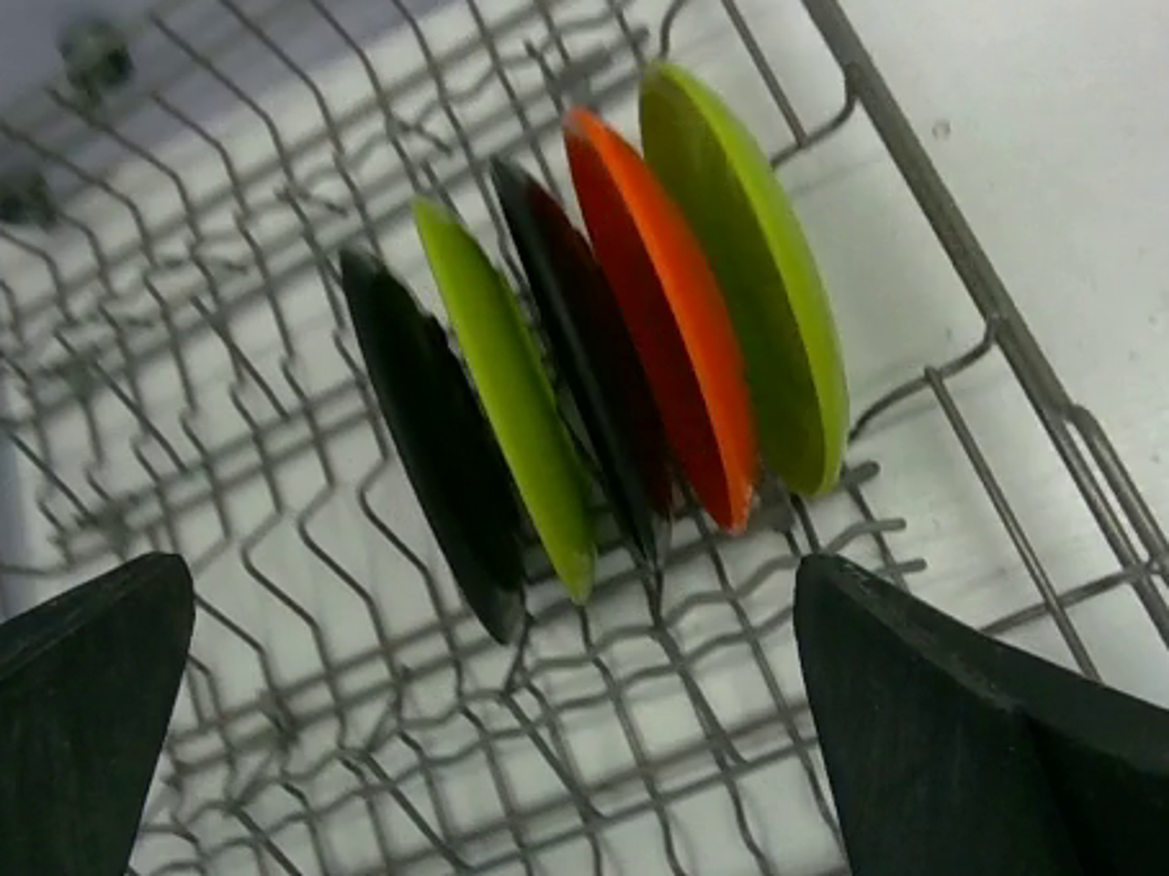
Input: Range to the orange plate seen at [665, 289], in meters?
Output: About 0.263 m.
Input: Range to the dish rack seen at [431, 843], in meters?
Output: About 0.403 m.
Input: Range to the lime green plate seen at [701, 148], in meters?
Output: About 0.288 m.
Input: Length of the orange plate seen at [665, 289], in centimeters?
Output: About 12.2 cm.
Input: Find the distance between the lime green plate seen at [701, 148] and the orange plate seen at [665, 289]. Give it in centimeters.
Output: About 5.4 cm.
